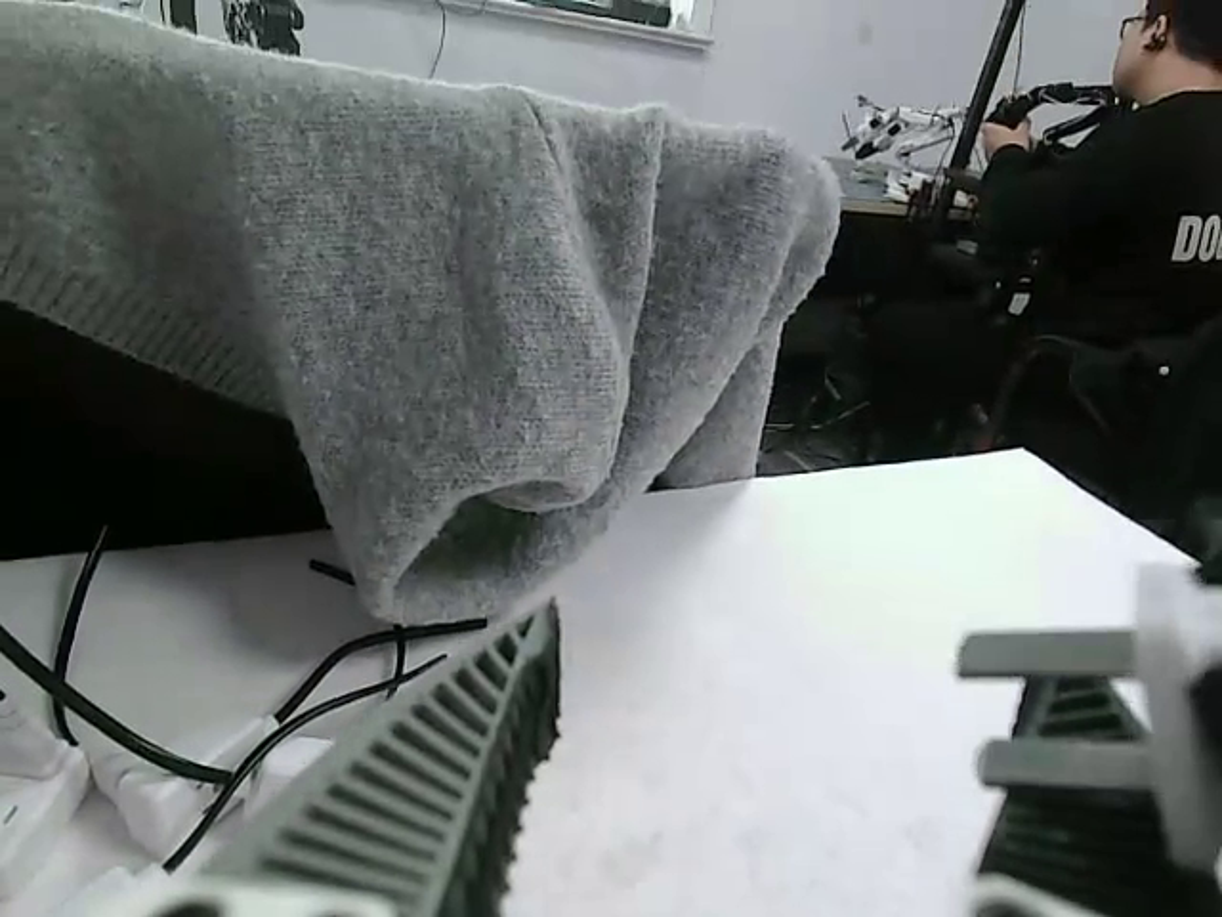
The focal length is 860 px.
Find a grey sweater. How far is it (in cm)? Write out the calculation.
Location: (442, 287)
Edge pixels: (342, 553), (425, 81)
Size in the image = √((425 - 342)² + (553 - 81)²) = 479 px
Actual size ≈ 20.0 cm
Depth = focal length × actual size / size in the image = 860 × 20.0 / 479 = 35.9 cm
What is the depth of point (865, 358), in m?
1.83
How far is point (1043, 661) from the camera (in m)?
0.11
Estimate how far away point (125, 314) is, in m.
0.38
